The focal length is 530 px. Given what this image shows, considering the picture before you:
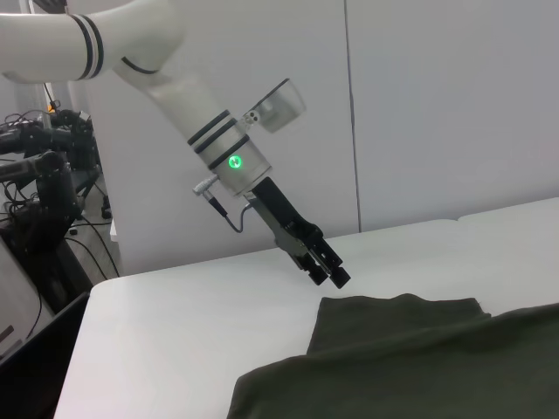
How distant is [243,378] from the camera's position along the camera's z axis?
0.512m

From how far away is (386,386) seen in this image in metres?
0.476

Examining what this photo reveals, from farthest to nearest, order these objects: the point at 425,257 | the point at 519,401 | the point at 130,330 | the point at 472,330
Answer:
1. the point at 425,257
2. the point at 130,330
3. the point at 472,330
4. the point at 519,401

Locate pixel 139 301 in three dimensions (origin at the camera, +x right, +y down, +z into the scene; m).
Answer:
(-0.198, 0.122, 0.723)

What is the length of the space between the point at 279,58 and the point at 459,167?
0.364 m

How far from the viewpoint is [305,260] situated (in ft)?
1.991

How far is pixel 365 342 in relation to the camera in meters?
0.547

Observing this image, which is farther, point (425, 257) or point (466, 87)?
point (466, 87)

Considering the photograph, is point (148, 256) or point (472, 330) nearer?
point (472, 330)

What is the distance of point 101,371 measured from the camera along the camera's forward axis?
0.563 metres

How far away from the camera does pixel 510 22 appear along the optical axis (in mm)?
854

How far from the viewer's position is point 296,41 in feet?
2.606

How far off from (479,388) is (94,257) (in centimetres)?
170.1

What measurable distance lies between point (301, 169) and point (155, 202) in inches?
9.34

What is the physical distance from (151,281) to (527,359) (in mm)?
513

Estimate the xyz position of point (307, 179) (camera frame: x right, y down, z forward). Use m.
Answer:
(0.038, -0.053, 0.865)

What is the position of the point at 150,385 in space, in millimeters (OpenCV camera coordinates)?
(-132, 172, 527)

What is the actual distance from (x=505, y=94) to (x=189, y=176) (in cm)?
53.9

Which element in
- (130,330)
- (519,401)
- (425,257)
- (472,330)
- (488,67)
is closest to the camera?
(519,401)

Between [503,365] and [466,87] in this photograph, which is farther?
[466,87]

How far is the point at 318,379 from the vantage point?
0.496m

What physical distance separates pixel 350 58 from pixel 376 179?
20.1 centimetres

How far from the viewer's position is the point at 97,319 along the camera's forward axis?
686mm
